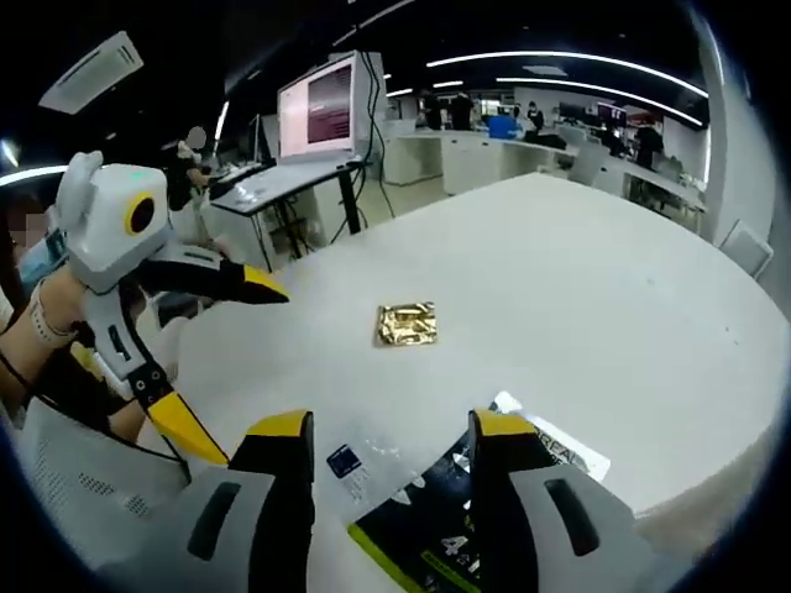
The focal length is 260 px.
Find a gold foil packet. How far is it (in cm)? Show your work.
Pixel: (404, 324)
Endpoints: (378, 327), (435, 322)
Size in pixels = √((435 - 378)² + (327 - 322)²) = 57 px
Real size ≈ 6.2 cm
Depth = focal length · real size / size in pixels = 260 · 6.2 / 57 = 28.3 cm
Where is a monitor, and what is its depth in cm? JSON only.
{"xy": [317, 104], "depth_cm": 46.5}
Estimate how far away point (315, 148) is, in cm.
52.3
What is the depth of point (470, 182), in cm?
243.0
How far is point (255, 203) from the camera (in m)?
0.362
